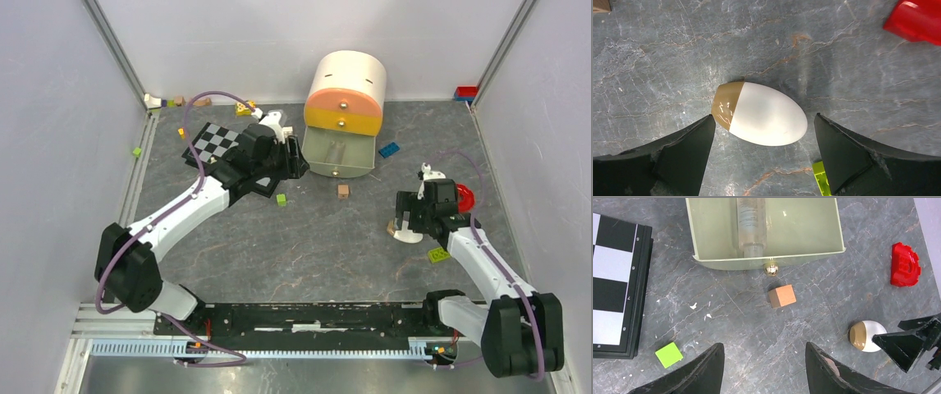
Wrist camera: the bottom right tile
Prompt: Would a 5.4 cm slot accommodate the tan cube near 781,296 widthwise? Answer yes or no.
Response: Yes

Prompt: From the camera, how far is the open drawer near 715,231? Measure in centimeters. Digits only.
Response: 33

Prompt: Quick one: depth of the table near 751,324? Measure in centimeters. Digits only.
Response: 35

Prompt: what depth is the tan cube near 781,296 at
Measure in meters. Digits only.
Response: 0.34

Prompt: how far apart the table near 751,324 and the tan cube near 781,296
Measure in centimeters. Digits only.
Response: 6

